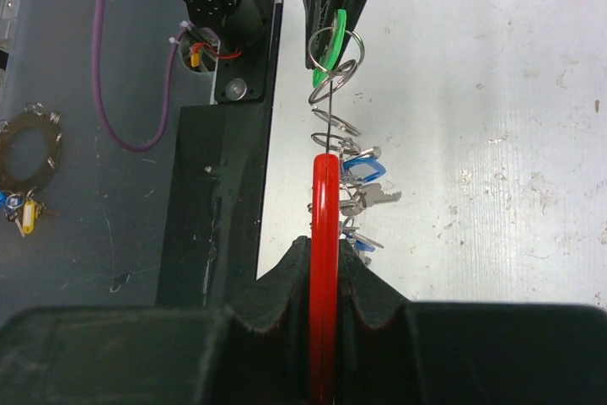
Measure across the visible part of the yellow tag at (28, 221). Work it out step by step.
Physical span ≈ 5.0 cm
Opposite edges: (27, 234), (30, 200)
Span in pixels = √((30 − 27)² + (234 − 200)²) = 34 px
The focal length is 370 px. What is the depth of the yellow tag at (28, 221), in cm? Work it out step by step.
Depth = focal length × physical span ÷ span in pixels = 370 × 5.0 ÷ 34 = 54.4 cm
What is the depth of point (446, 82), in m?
0.398
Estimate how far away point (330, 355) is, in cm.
8.9
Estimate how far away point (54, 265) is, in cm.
51.3
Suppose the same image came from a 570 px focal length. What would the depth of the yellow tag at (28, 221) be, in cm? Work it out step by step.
Depth = focal length × physical span ÷ span in pixels = 570 × 5.0 ÷ 34 = 83.8 cm
